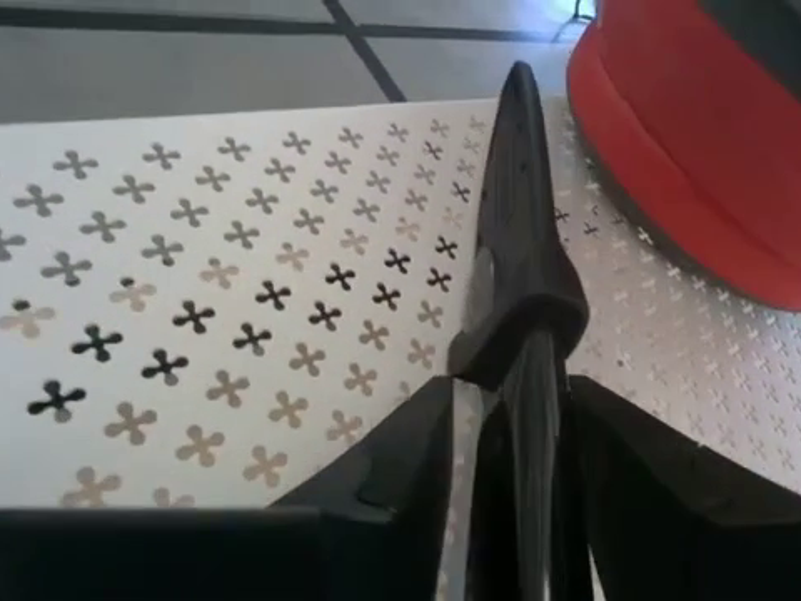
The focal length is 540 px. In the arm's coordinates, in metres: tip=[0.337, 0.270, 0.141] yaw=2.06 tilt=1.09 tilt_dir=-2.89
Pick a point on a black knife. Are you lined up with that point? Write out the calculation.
Black knife: pixel (523, 284)
Spot straight below the gripper: (517, 400)
Offset right in the picture: about -0.010 m
Offset up in the picture: about 0.012 m
Picture right, in the arm's axes = (cos(yaw), sin(yaw)) = (cos(2.06), sin(2.06)) = (-0.470, 0.883)
Picture up, in the arm's axes = (-sin(yaw), cos(yaw)) = (-0.883, -0.470)
Move = offset right * picture right + offset up * picture up = -0.010 * (-0.470, 0.883) + 0.012 * (-0.883, -0.470) = (-0.006, -0.014) m
Target = tip + move = (0.337, 0.270) + (-0.006, -0.014) = (0.331, 0.256) m
Length of the move = sqrt((-0.006)^2 + (-0.014)^2) = 0.015 m
Lined up (within 0.02 m)? 0.015 < 0.02, so yes
